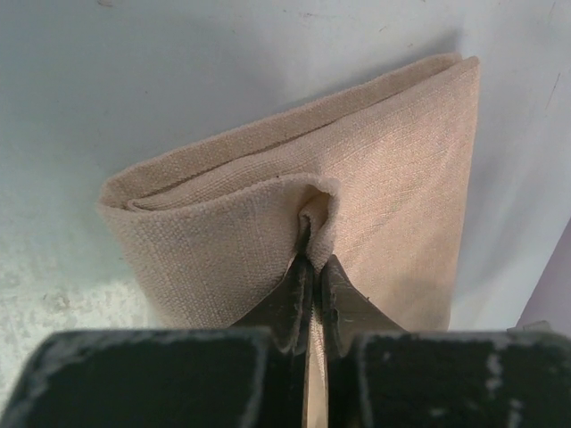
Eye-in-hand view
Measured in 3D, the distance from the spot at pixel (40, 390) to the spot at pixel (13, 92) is 7.7 cm.
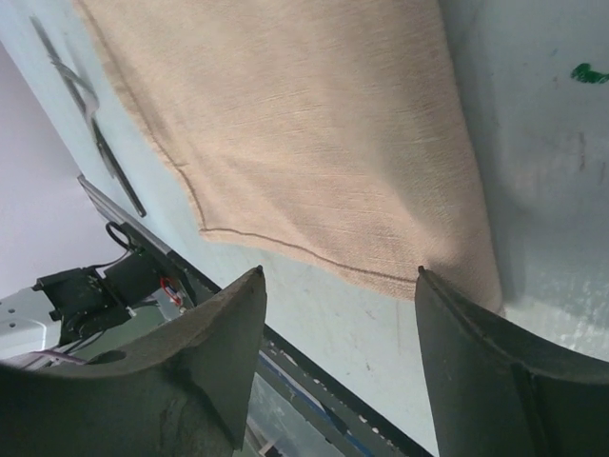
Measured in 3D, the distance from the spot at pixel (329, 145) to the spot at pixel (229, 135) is 7.8 cm.
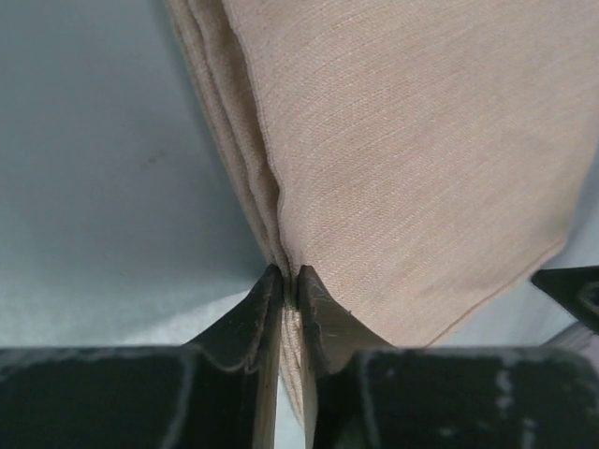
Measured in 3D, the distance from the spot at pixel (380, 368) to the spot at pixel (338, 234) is 12.4 cm.
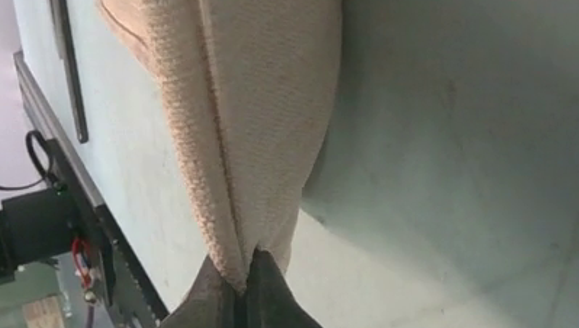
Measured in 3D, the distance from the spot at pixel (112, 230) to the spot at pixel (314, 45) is 39.1 cm.
